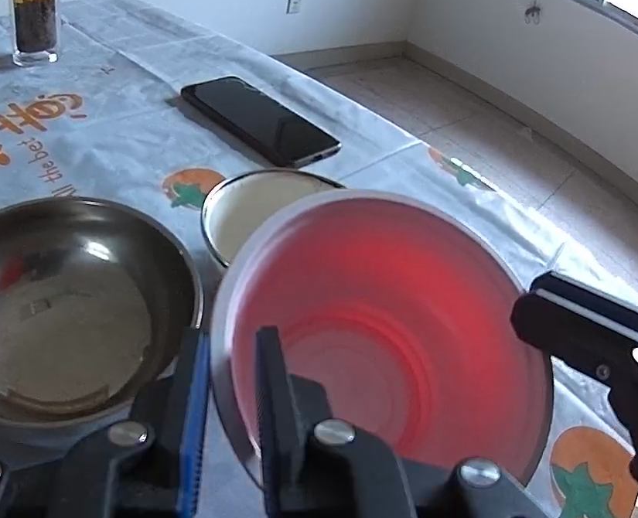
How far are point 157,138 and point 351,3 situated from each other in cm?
275.4

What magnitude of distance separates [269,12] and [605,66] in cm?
211.8

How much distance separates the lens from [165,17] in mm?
641

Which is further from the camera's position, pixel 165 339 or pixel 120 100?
pixel 120 100

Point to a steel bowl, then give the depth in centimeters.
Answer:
(57, 305), 19.7 centimeters

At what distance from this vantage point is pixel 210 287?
0.268 metres

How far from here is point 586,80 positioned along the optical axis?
2547 millimetres

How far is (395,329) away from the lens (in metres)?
0.183

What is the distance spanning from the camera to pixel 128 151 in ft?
1.166

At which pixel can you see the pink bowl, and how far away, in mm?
[390,336], 183 mm

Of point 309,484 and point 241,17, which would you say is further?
point 241,17

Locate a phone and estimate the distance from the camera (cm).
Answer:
[262,120], 42.2 cm

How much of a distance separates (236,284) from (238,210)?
158mm

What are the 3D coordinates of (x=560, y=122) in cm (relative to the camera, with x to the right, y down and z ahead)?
(165.7, -85.8, 279.0)

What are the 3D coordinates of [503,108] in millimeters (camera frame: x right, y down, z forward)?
(1324, -1003, 3009)

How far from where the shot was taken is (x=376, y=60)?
10.325 ft

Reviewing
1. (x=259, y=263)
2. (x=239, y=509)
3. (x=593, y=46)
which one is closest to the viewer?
(x=259, y=263)

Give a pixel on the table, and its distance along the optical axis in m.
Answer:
(107, 127), 0.372 m

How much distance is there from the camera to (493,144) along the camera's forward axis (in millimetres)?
2548

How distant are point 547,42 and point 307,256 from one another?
3.211m

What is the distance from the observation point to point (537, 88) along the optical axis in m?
2.805
